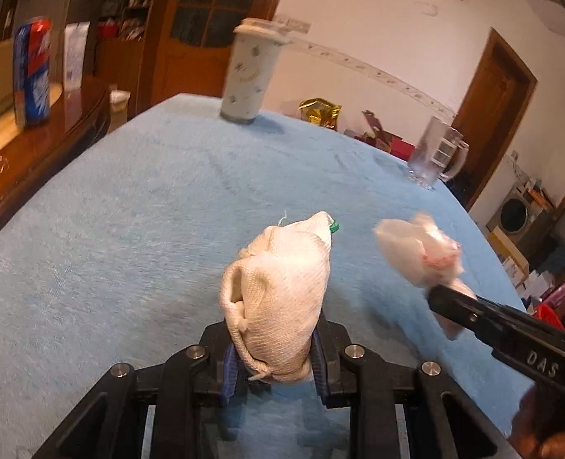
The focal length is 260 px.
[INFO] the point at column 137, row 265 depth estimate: 15.3 centimeters
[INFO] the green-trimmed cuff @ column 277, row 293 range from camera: 8.4 centimeters
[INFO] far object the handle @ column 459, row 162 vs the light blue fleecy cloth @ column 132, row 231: the handle
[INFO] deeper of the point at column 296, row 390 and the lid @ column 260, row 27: the lid @ column 260, row 27
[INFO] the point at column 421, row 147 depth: 47.1 centimeters
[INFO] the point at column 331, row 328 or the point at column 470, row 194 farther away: the point at column 470, row 194
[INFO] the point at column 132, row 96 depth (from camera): 174.0 centimeters
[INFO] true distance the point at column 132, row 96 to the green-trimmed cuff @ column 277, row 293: 243.2 centimeters
